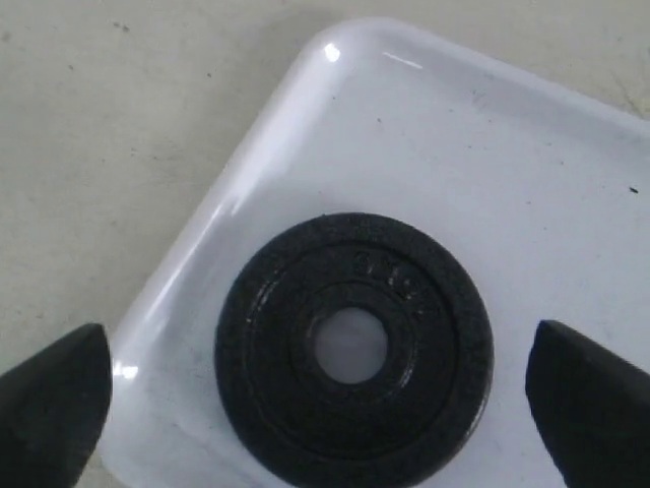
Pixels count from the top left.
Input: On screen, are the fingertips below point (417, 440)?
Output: No.
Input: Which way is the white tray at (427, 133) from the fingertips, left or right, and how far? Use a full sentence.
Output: Laterally, the white tray lies away from the gripper tips by 4.0 cm right.
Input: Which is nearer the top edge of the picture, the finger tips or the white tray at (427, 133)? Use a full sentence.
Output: The white tray at (427, 133) is nearer the top of the picture than the finger tips.
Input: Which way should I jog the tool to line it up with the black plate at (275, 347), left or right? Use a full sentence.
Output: To center on the black plate, the arm must translate left.
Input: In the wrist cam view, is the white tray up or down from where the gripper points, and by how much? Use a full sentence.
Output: The tool-frame vertical offset from the gripper line to the white tray comes out to 3.8 cm up.
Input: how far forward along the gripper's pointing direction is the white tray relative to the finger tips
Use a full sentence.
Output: For the fingertips to be even with the white tray, the arm must advance 8.4 cm.
